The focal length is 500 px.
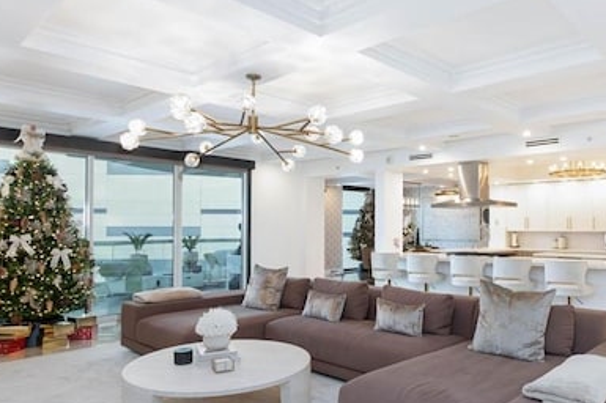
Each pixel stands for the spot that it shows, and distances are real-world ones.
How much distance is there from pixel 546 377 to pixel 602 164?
7.32 metres

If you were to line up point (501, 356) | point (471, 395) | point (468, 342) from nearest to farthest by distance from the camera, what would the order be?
point (471, 395)
point (501, 356)
point (468, 342)

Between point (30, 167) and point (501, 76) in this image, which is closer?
point (501, 76)

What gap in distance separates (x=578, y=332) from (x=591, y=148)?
3472mm

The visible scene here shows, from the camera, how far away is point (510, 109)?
5.37 m

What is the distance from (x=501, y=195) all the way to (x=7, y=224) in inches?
328

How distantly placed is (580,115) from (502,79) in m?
1.77

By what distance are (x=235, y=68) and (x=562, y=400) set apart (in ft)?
11.1

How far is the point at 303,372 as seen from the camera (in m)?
3.41

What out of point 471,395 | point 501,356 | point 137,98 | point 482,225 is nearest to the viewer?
point 471,395

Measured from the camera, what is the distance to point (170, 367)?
3610mm

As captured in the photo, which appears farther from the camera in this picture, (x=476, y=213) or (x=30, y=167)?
(x=476, y=213)

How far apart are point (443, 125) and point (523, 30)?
123 inches

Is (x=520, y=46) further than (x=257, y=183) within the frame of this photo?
No

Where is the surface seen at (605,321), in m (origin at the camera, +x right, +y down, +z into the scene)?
(2.22, 0.88, 3.32)

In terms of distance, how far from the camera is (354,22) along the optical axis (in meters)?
3.07

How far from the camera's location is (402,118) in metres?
6.29

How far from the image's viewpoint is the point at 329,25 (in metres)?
3.22

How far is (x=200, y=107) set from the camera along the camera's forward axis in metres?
5.89

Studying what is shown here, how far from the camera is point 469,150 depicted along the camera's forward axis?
7.18 m

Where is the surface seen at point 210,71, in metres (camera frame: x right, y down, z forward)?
(-0.77, -1.12, 4.50)

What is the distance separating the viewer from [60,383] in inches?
183

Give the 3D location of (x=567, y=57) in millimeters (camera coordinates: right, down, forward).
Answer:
(2072, -1132, 3649)
